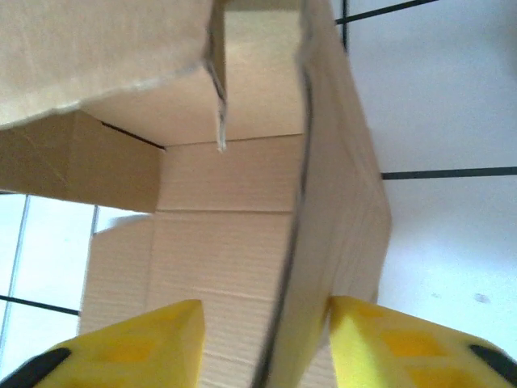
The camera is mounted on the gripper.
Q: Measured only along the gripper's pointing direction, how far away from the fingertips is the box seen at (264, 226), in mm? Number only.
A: 98
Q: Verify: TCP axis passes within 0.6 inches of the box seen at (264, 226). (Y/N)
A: N
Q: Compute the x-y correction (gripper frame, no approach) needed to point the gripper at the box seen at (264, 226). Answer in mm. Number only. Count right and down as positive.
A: 1, 30
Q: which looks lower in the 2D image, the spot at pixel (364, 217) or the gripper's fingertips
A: the gripper's fingertips
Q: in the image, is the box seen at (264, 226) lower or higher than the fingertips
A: higher
